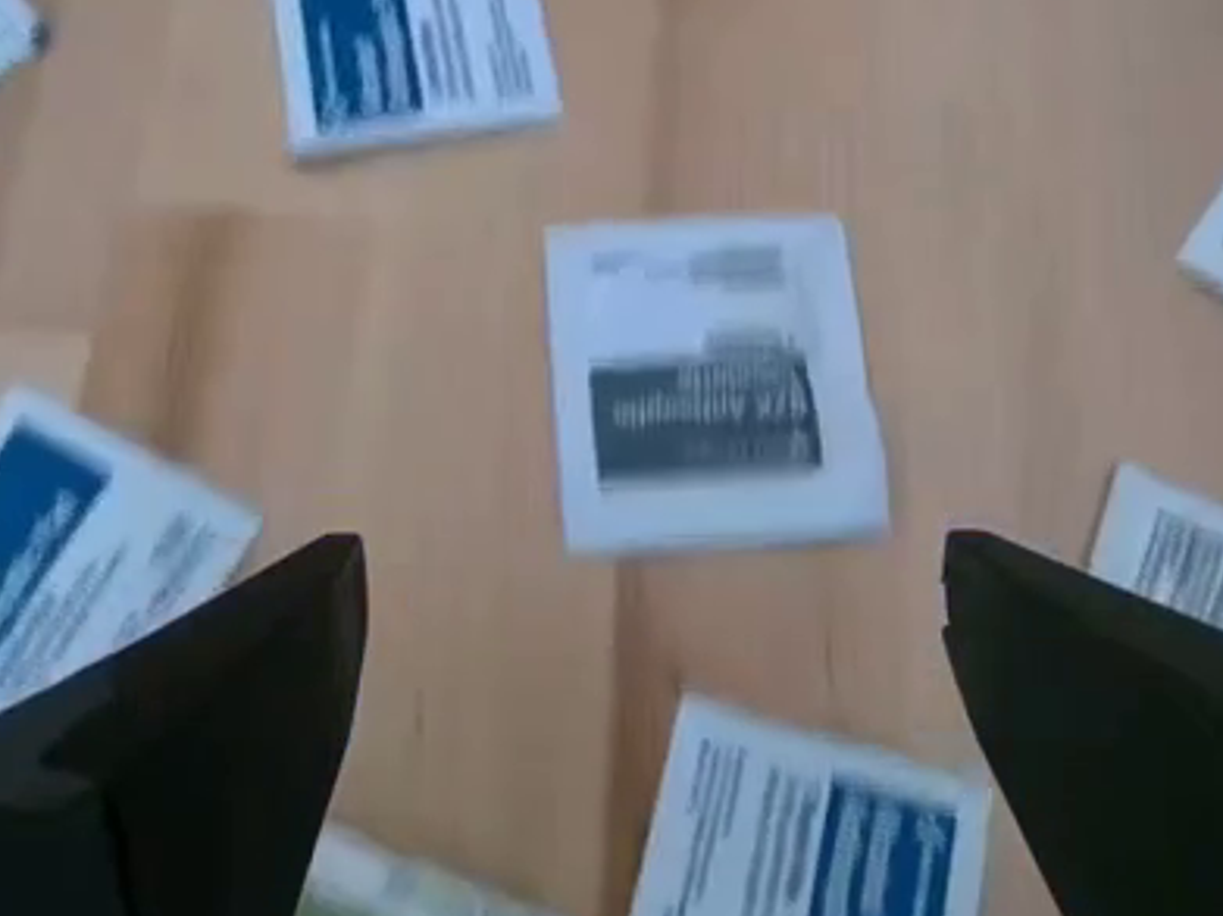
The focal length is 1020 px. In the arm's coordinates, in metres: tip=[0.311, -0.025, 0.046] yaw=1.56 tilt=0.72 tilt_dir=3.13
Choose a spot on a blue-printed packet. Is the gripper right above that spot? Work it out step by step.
Blue-printed packet: pixel (73, 542)
Going straight down, the gripper lands at: (635, 651)
Offset right in the image ≈ -0.089 m
Offset up in the image ≈ 0.016 m
Image right, in the arm's axes = (cos(yaw), sin(yaw)) = (cos(1.56), sin(1.56)) = (0.011, 1.000)
Image up, in the arm's axes = (-sin(yaw), cos(yaw)) = (-1.000, 0.011)
Move = offset right * image right + offset up * image up = -0.089 * (0.011, 1.000) + 0.016 * (-1.000, 0.011) = (-0.017, -0.089) m
Goal = tip + move = (0.311, -0.025) + (-0.017, -0.089) = (0.294, -0.114) m
Distance to move = sqrt((-0.017)^2 + (-0.089)^2) = 0.091 m
Lined up (within 0.02 m)? 0.091 >= 0.02, so no
